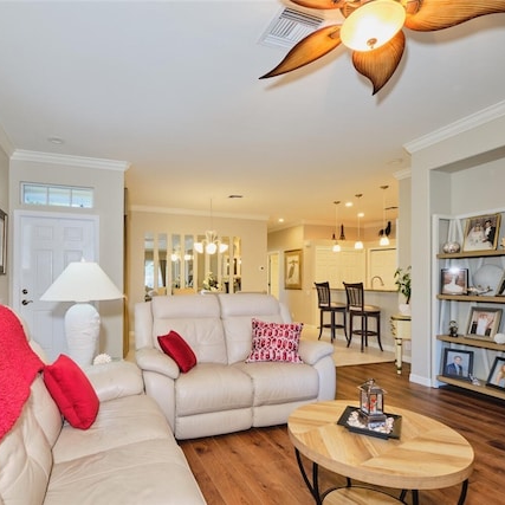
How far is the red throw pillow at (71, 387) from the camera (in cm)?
178.0
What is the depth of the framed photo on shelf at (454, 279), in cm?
364.5
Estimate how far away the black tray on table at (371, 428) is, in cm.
167.9
